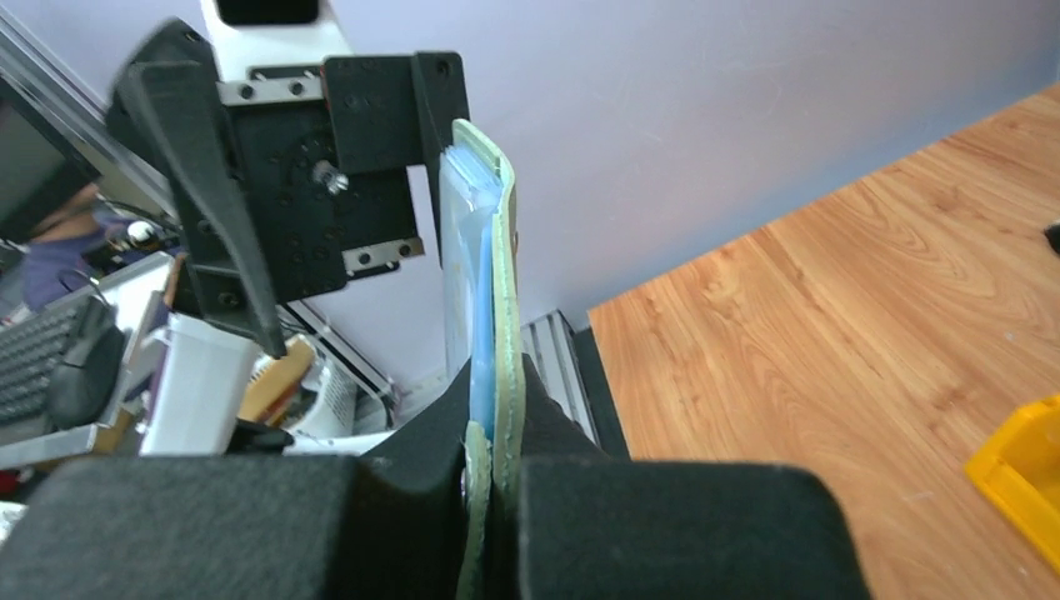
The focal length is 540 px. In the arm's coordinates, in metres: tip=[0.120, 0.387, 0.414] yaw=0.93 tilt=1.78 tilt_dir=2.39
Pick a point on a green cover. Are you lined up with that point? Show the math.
Green cover: at (503, 250)
Going straight down, the gripper lands: below the picture
Gap right in the picture ≈ 0.023 m
Gap up in the picture ≈ -0.015 m, ignoring height (the point only appears above the landing spot because of the viewpoint)
Picture right, in the arm's axes = (cos(yaw), sin(yaw)) = (cos(0.93), sin(0.93)) = (0.598, 0.802)
Picture up, in the arm's axes = (-sin(yaw), cos(yaw)) = (-0.802, 0.598)
Move = gap right · picture right + gap up · picture up = 0.023 · (0.598, 0.802) + (-0.015) · (-0.802, 0.598) = (0.026, 0.009) m
Target = tip + move = (0.120, 0.387) + (0.026, 0.009) = (0.146, 0.396) m
Distance to move = √(0.026² + 0.009²) = 0.028 m
Lined up (within 0.02 m)? 0.028 ≥ 0.02, so no
